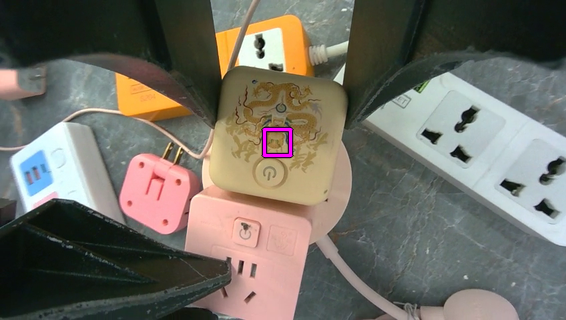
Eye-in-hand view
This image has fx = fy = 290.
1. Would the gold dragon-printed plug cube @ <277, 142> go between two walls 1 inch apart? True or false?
False
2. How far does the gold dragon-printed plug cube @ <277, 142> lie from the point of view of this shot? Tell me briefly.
Roughly 4.9 inches.
